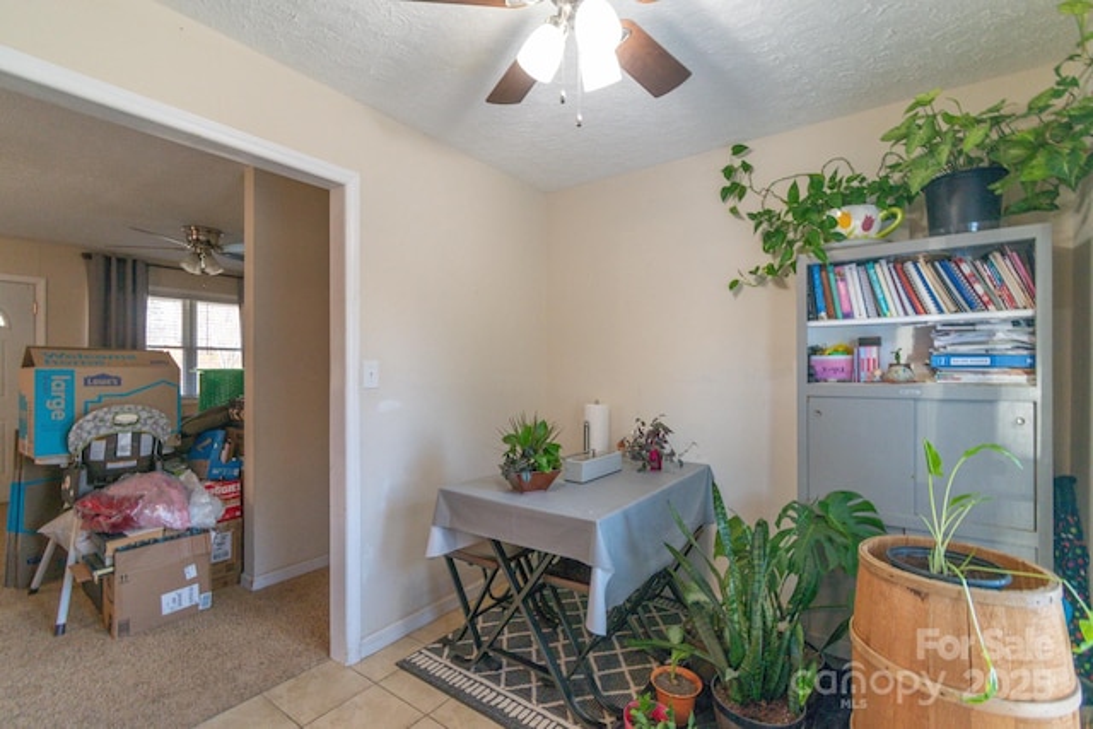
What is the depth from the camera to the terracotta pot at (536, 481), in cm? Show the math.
Edge pixels: (507, 479), (559, 474)
Physical span parallel to the image plane ~ 20.5 cm
Span in the image = sqrt((559 - 507)**2 + (479 - 474)**2) = 52 px
Focal length ~ 480 px
Depth = focal length * physical span / span in the image = 480 * 20.5 / 52 = 189.2 cm
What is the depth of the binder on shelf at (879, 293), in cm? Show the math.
Edge pixels: (869, 262), (887, 317)
Physical span parallel to the image plane ~ 23.1 cm
Span in the image = sqrt((887 - 869)**2 + (317 - 262)**2) = 58 px
Depth = focal length * physical span / span in the image = 480 * 23.1 / 58 = 191.2 cm
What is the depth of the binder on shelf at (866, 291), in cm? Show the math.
Edge pixels: (861, 265), (873, 317)
Physical span parallel to the image plane ~ 22.0 cm
Span in the image = sqrt((873 - 861)**2 + (317 - 265)**2) = 53 px
Depth = focal length * physical span / span in the image = 480 * 22.0 / 53 = 199.2 cm
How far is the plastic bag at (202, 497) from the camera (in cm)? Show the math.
Edge pixels: (190, 469), (203, 529)
Physical span parallel to the image plane ~ 32.0 cm
Span in the image = sqrt((203 - 190)**2 + (529 - 469)**2) = 61 px
Depth = focal length * physical span / span in the image = 480 * 32.0 / 61 = 251.8 cm
